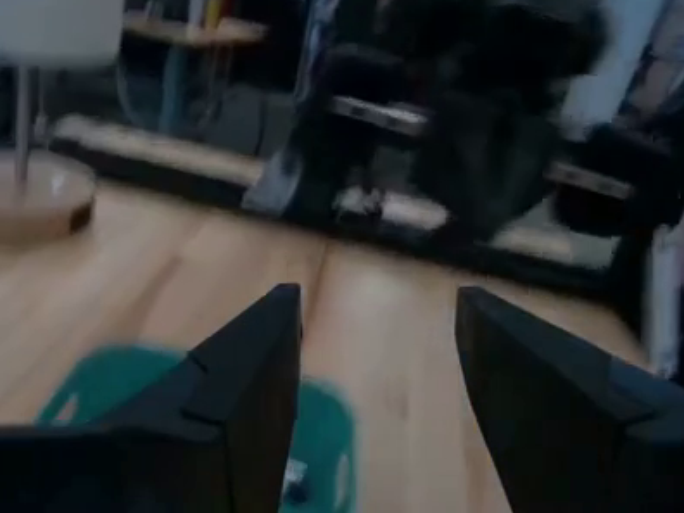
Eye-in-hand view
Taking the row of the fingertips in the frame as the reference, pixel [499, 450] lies below it.
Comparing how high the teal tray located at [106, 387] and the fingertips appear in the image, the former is lower.
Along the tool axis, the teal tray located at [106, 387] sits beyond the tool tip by 6.6 inches.
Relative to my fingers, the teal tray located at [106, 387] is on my left.
